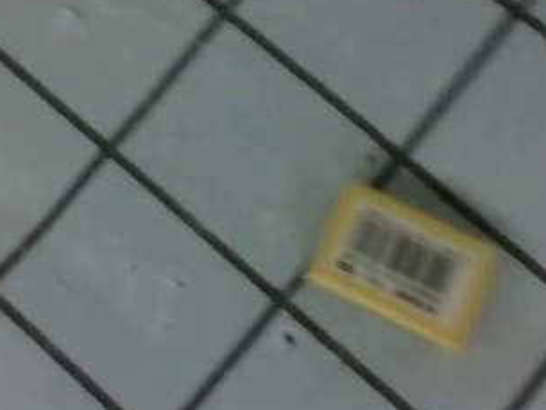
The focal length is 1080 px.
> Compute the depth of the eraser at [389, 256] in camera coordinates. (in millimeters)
The camera is 239 millimeters from the eraser at [389, 256].
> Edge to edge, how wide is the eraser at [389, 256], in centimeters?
Approximately 2.5 centimeters.
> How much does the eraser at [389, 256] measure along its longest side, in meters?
Somewhere around 0.038 meters.
